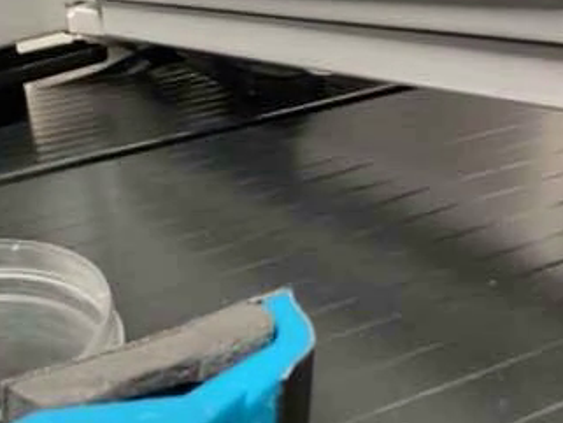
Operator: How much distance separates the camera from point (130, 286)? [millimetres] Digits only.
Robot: 249
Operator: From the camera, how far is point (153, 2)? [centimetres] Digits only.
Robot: 40.9
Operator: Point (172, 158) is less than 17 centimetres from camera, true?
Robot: no
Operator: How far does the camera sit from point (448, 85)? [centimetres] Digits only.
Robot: 28.9
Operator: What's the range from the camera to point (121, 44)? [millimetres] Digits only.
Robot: 500
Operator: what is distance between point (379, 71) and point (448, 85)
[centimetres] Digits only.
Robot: 3.1
